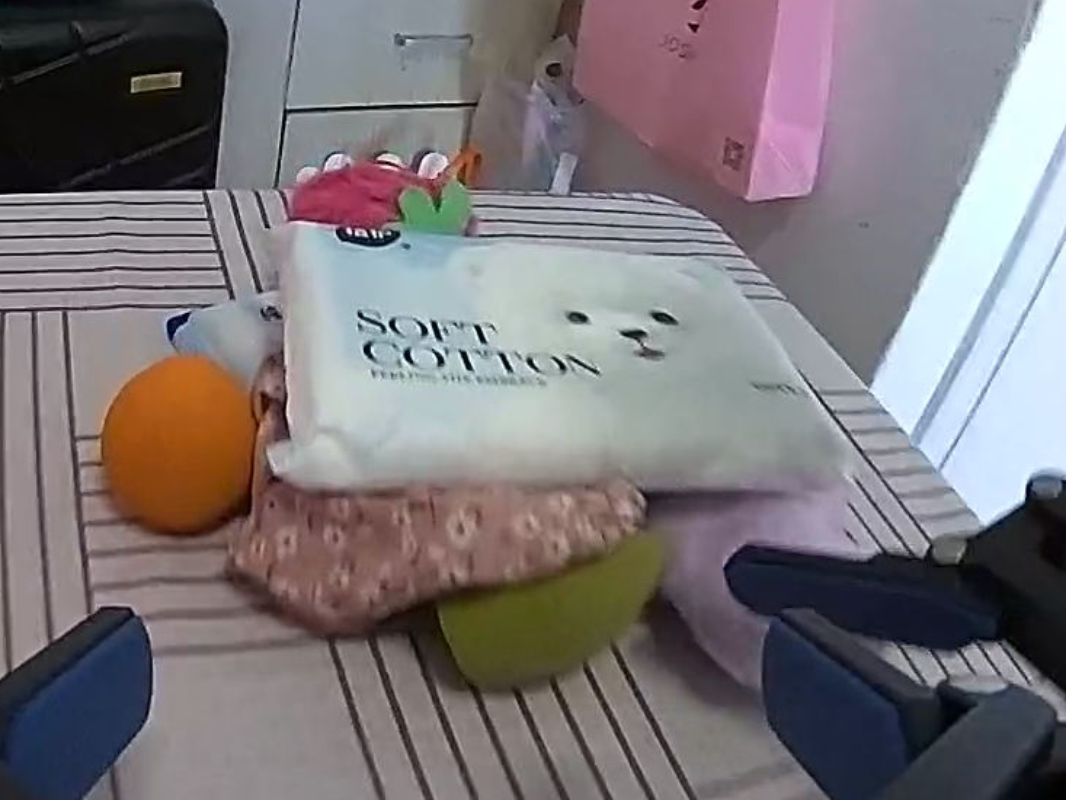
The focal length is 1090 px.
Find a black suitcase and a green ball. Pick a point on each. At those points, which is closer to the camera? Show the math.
Black suitcase: pixel (31, 93), depth ~ 83.8 cm
Green ball: pixel (547, 624), depth ~ 23.2 cm
Compare the depths: 23.2 < 83.8
Answer: green ball
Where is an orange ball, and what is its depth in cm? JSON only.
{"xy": [183, 442], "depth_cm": 25.0}
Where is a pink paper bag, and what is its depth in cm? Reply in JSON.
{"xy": [707, 28], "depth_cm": 93.2}
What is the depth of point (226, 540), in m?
0.268
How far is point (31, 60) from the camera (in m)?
0.822
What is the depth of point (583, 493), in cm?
23.3
